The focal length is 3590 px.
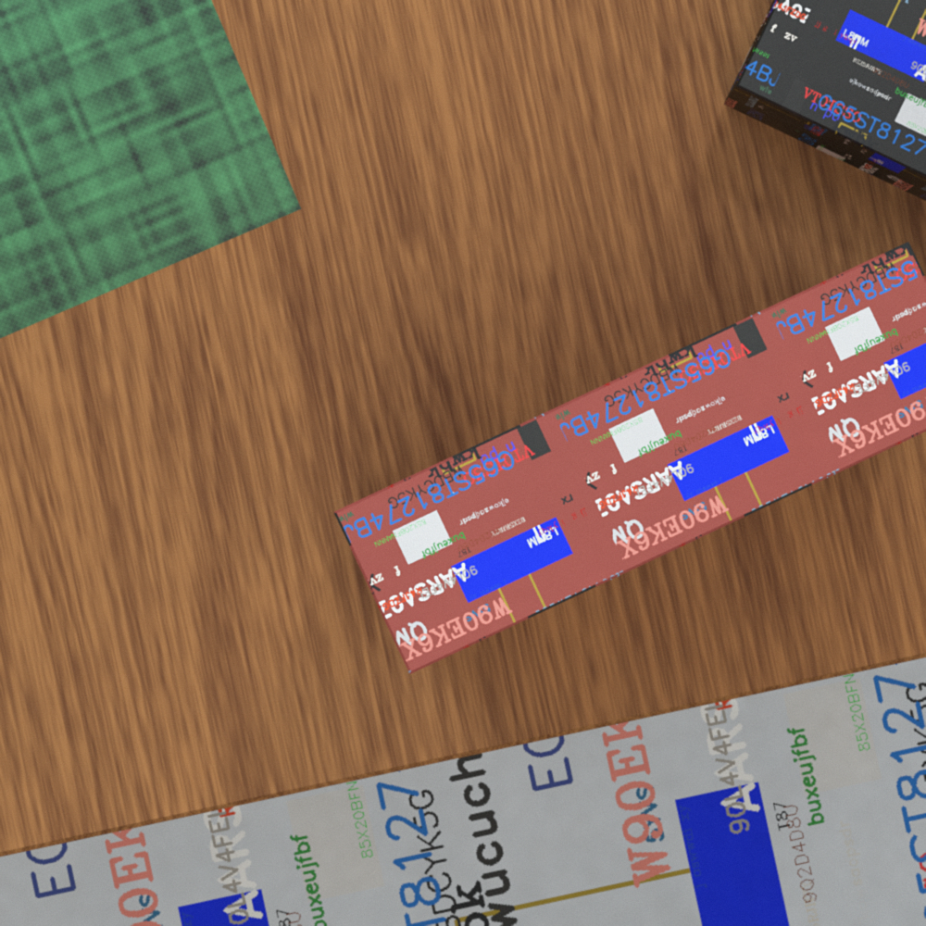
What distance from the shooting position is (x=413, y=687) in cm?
140.3

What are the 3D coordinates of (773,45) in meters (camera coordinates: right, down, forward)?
(0.116, -0.156, 1.339)

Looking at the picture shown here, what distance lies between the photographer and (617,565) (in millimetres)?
1142

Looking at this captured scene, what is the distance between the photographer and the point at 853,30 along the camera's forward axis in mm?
1339

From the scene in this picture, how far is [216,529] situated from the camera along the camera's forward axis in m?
1.403

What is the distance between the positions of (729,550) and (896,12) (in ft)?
0.722

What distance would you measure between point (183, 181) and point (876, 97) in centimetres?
27.3

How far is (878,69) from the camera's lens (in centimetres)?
133.9

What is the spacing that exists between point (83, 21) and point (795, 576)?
353 millimetres

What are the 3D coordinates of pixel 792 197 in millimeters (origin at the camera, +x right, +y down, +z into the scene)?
(129, -104, 1404)

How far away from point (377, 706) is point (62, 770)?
4.95 inches

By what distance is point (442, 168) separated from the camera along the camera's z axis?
140.4 cm

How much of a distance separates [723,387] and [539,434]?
0.061 metres

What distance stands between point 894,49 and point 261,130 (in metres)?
0.250

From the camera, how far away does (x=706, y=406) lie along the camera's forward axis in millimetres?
1142

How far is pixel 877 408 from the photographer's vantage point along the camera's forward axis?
114.2 cm

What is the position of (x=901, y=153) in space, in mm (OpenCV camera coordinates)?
(164, -116, 1339)

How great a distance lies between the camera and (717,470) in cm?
114.2
